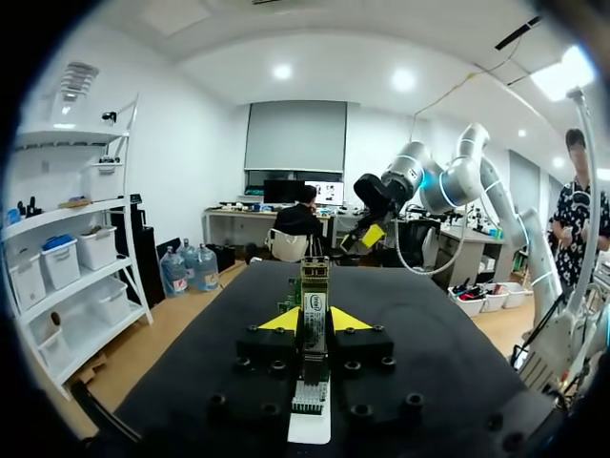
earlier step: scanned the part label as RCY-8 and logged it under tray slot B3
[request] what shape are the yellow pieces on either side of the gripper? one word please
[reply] triangular
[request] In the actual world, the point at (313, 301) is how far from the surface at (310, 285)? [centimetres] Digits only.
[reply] 1
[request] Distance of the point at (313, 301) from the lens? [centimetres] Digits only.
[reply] 11
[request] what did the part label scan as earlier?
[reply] the part label scanned as RCY-8.
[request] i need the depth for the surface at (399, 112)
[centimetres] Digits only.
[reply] 272
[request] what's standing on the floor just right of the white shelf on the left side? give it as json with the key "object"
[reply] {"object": "large water bottles"}
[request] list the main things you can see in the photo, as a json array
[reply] ["robot arm", "gripper", "green circuit board", "black table", "white shelf", "storage bins", "water bottles", "desk", "monitors", "chair", "people", "window blind", "ceiling lights"]
